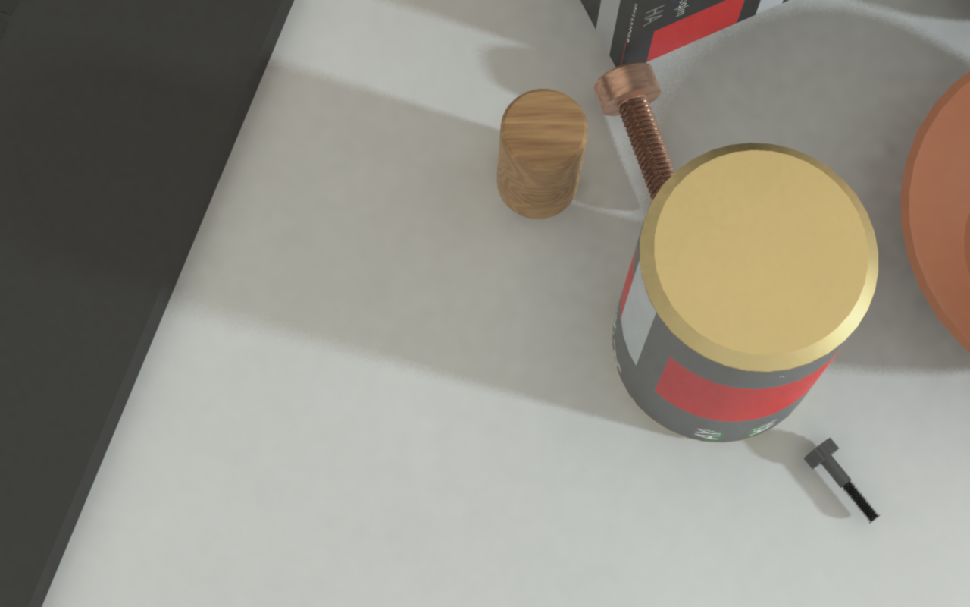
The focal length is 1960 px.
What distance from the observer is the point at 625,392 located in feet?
2.303

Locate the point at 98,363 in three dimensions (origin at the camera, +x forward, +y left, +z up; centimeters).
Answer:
(68.8, 13.6, -2.1)

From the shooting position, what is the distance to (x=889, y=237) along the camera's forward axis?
72.0 centimetres

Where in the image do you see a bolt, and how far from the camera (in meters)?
(635, 111), 0.715 meters

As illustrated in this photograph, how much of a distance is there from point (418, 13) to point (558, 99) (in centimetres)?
9.2

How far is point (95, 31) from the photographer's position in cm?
72.4

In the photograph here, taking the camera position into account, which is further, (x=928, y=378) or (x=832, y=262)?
(x=928, y=378)

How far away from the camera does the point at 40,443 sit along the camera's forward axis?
68.0 centimetres

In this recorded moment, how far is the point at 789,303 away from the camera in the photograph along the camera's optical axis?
59.7 cm

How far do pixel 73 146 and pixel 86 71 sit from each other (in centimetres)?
2.9

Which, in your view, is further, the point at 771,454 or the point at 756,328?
the point at 771,454

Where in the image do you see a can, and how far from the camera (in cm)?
(742, 290), 59.8 cm

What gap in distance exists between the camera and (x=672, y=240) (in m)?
0.602

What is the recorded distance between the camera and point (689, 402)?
2.132ft

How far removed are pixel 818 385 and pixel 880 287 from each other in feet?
0.144

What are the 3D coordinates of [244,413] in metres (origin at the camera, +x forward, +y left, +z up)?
(0.697, 0.085, -0.039)

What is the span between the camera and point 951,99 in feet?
2.272

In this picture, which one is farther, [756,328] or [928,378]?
[928,378]
